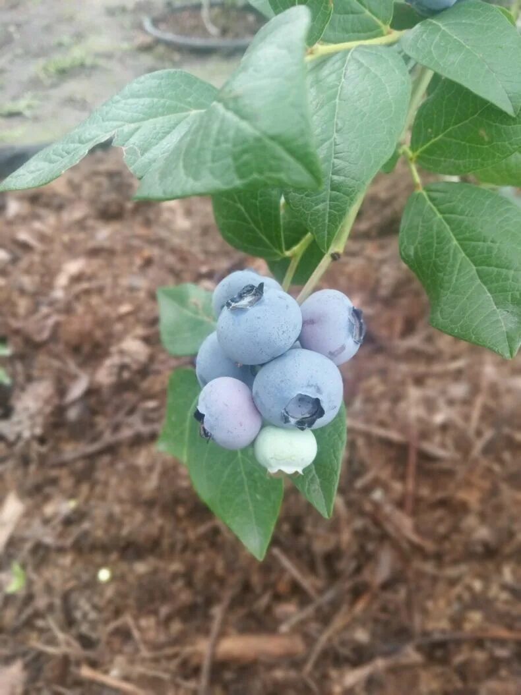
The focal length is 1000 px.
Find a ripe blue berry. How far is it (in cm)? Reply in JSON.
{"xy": [299, 390], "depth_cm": 18.8}
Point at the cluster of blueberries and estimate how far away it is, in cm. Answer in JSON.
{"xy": [274, 368], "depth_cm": 19.2}
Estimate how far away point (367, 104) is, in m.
0.19
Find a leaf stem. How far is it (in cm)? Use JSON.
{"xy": [333, 249], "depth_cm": 21.6}
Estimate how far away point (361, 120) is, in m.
0.19
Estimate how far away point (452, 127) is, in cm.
22.2
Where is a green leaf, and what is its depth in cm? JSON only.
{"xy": [351, 131], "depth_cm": 18.7}
